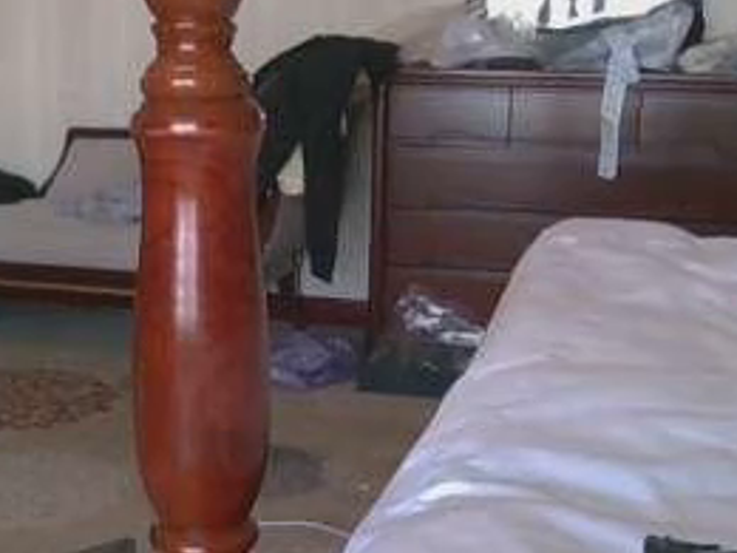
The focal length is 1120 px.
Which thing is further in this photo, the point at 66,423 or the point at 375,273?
the point at 375,273

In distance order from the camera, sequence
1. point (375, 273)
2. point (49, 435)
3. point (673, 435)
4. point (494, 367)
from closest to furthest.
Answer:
point (673, 435)
point (494, 367)
point (49, 435)
point (375, 273)

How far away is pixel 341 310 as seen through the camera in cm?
359.4

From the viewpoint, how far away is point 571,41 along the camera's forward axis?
319.1 cm

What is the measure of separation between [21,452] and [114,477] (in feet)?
0.907

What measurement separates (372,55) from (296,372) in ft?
2.989

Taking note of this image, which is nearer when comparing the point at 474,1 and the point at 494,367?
the point at 494,367

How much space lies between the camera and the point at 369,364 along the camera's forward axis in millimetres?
3154

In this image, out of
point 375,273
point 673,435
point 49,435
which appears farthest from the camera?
point 375,273

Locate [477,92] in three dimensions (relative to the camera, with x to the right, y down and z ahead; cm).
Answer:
(31.0, -52.4, 321.9)

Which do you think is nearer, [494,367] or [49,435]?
[494,367]

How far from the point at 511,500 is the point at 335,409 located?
2316mm

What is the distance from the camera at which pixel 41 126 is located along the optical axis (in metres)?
4.001

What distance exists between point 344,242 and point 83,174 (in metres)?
0.966

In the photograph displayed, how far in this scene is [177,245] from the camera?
2.432 feet

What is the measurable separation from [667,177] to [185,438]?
8.468 feet

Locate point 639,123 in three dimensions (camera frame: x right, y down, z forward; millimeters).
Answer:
(746, -421, 3120)

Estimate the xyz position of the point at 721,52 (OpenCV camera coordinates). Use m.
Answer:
(0.970, -0.615, 3.117)

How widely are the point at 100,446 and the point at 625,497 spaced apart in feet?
6.755

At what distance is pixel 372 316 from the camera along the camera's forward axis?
3.385 metres

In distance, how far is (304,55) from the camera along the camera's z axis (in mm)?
3030

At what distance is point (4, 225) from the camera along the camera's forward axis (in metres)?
3.357

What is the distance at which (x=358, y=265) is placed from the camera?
3556 mm
